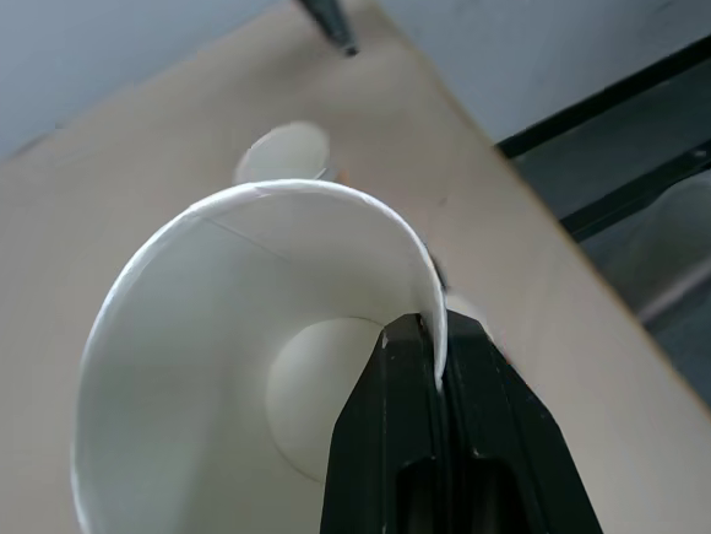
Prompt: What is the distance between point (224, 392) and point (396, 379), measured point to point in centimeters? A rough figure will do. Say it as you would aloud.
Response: Seven centimetres.

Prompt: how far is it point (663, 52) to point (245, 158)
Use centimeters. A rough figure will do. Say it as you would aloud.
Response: One hundred four centimetres.

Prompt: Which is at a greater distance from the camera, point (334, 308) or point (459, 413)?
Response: Point (334, 308).

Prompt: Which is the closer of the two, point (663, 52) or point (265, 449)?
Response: Point (265, 449).

